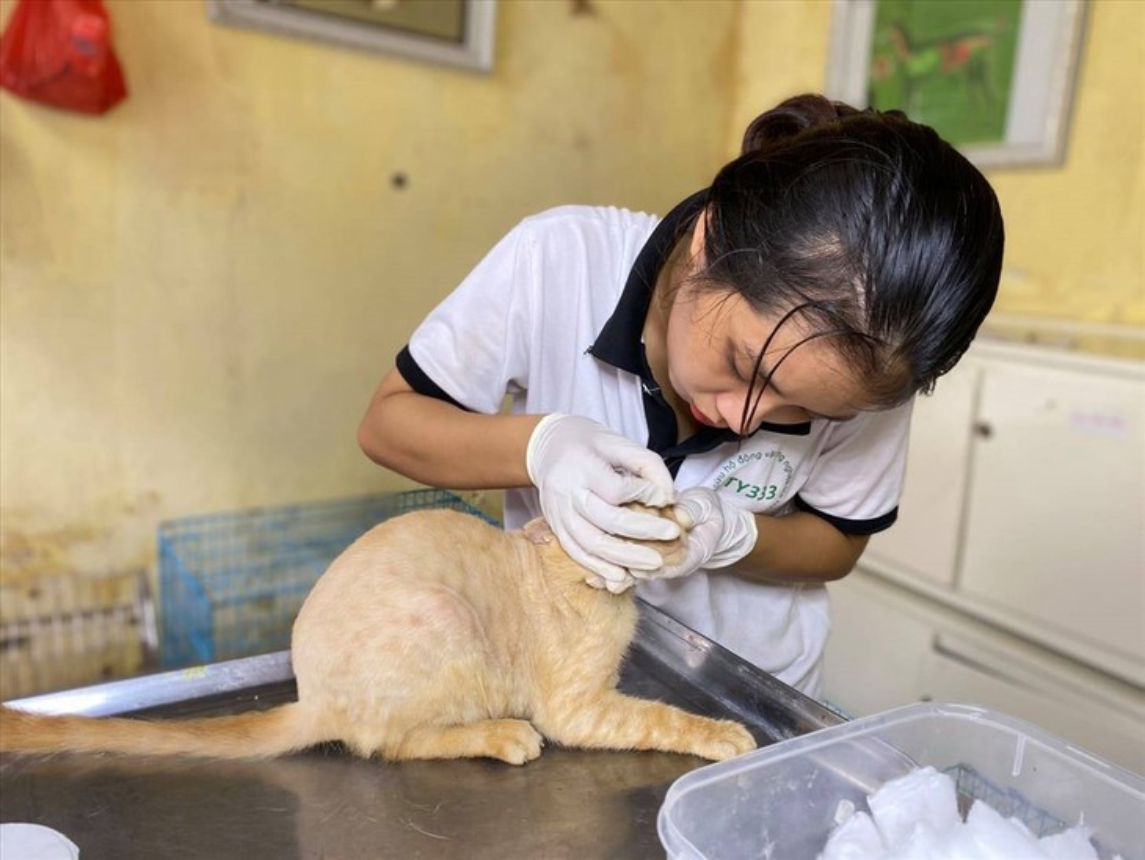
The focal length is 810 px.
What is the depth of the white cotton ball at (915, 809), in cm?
66.6
